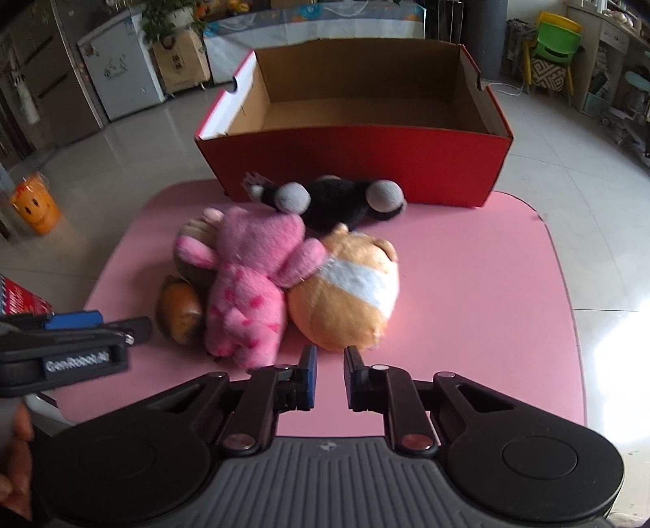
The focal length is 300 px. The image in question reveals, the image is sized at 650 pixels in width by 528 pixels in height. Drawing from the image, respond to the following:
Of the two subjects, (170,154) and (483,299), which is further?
(170,154)

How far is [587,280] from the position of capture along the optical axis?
20.29 inches

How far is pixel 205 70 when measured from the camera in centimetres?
128.0

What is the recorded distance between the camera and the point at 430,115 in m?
0.37

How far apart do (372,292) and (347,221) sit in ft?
0.24

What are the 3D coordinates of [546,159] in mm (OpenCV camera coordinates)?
(756, -424, 782)

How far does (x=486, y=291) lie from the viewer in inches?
9.89

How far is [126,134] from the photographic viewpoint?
1.24m

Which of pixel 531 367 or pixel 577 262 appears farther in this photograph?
pixel 577 262

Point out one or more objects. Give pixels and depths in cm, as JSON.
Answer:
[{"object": "orange-and-white round plush", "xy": [349, 292], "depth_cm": 21.3}, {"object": "pink spotted plush", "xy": [252, 280], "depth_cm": 22.5}, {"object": "red cardboard shoebox", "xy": [353, 162], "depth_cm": 25.2}]

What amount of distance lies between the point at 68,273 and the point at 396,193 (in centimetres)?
99.1

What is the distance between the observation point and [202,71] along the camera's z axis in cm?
126.8

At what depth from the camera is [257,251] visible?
223 mm

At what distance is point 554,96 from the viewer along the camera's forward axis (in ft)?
3.87

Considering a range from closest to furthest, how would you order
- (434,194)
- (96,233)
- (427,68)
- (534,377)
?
(534,377) → (434,194) → (427,68) → (96,233)

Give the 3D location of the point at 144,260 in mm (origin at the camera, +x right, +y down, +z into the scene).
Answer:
(-221, -27, 318)

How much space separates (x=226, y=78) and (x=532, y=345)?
6.000ft

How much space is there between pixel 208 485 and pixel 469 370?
0.22 metres
